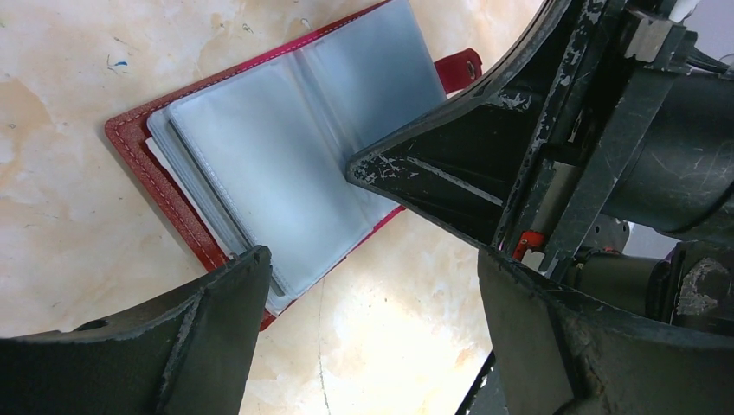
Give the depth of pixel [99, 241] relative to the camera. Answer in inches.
Roughly 5.4 inches.

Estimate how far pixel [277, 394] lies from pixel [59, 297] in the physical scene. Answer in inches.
approx 3.9 inches

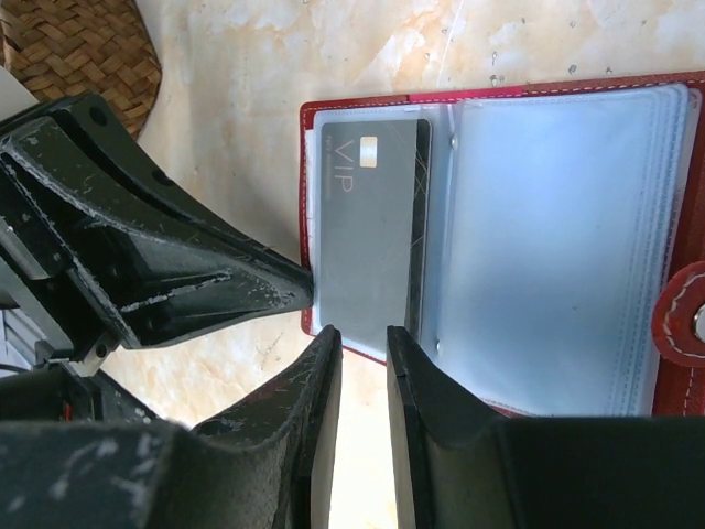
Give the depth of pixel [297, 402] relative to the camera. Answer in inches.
Roughly 3.4 inches.

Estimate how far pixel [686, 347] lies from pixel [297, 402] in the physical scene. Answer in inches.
approx 3.3 inches

